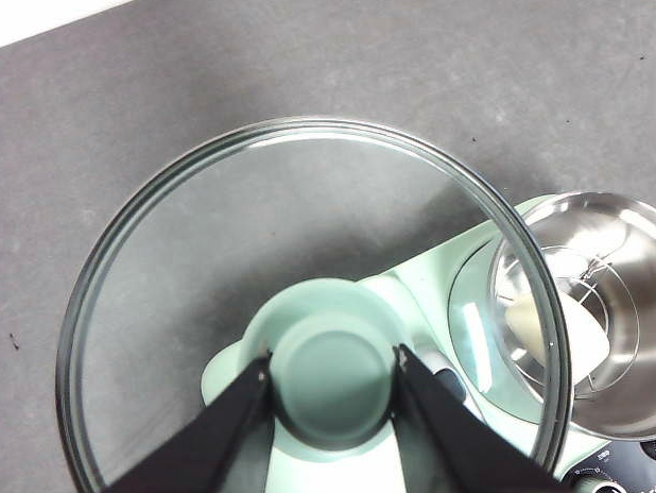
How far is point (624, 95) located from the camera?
511mm

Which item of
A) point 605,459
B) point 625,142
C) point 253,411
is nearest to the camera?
point 253,411

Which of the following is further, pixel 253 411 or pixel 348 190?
pixel 348 190

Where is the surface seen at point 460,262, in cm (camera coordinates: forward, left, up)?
(38.9, -10.7, -1.3)

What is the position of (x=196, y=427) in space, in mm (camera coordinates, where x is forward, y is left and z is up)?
(85, 23, -32)

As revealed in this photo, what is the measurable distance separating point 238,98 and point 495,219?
38.7 cm

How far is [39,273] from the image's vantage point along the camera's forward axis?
42.6cm

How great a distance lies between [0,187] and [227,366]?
0.288 metres

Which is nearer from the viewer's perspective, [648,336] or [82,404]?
[82,404]

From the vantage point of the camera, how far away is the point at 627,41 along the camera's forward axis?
53.0 centimetres

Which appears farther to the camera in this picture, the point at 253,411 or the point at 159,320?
the point at 159,320

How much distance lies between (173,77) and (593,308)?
0.438 metres

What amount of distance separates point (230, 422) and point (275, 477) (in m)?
0.260

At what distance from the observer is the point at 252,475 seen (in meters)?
0.098

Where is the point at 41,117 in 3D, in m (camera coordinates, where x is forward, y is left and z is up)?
(0.465, 0.272, 0.123)

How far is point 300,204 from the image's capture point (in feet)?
1.507

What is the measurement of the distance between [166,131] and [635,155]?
1.548 feet

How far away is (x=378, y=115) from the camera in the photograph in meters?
0.490

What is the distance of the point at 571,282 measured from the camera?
380 millimetres

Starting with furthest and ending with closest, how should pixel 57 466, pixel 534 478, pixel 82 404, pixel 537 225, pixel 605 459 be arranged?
pixel 57 466
pixel 605 459
pixel 537 225
pixel 82 404
pixel 534 478

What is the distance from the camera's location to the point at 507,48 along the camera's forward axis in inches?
20.44

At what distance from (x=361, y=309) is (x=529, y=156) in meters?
0.426

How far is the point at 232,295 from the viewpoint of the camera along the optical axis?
43.2 centimetres
